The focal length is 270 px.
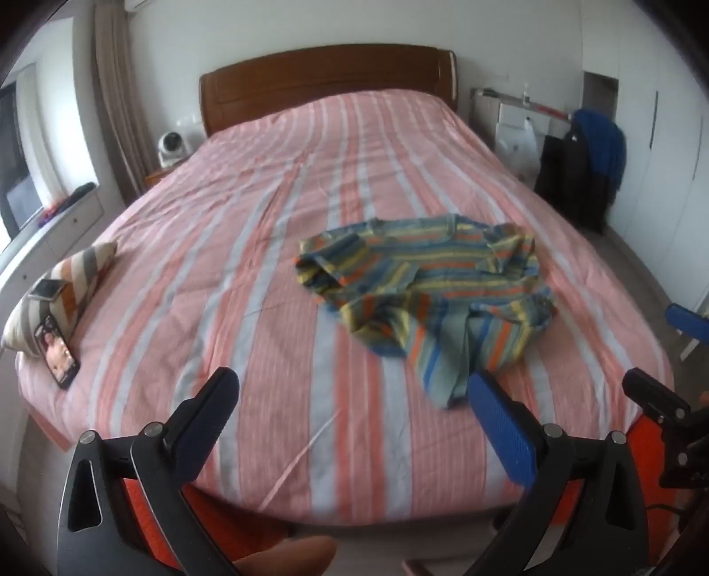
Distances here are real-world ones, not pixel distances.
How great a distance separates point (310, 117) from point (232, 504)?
1655 mm

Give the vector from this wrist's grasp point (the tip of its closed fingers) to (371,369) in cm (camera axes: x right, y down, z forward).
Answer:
(2.3, 5.1, 16.9)

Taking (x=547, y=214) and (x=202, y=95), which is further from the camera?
(x=202, y=95)

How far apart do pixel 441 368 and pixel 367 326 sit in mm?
98

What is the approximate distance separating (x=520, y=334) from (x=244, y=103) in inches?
81.48

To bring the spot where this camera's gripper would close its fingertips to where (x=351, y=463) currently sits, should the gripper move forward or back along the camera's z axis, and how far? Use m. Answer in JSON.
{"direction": "forward", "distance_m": 0.110}

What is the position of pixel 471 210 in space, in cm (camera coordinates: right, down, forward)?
(24.1, -16.6, 49.3)

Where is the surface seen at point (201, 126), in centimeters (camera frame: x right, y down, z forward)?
(-124.0, -138.3, 168.9)

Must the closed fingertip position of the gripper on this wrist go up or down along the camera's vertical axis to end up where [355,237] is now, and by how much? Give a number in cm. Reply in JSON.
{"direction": "up", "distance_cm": 12.6}

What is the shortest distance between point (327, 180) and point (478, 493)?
740 millimetres

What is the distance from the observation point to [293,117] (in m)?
1.367

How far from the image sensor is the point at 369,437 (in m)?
0.253

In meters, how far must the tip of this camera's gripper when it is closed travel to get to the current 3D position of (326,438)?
0.176

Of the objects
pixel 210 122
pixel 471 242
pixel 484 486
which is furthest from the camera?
pixel 210 122

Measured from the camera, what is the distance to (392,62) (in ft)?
4.221

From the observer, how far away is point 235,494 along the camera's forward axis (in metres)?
0.232

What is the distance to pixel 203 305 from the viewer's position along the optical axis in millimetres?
418

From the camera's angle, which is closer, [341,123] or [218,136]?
[341,123]

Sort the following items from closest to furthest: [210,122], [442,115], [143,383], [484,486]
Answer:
1. [484,486]
2. [143,383]
3. [442,115]
4. [210,122]

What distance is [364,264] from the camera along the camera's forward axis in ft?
1.341

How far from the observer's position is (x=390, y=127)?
42.12 inches

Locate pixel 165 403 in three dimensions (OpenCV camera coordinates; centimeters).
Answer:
(-26.0, 15.4, 29.2)

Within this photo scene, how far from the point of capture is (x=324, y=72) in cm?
134.4

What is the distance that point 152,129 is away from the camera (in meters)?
1.610

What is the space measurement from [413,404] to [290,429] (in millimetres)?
136

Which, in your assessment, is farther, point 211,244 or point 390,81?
point 390,81

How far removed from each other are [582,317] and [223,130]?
2.220m
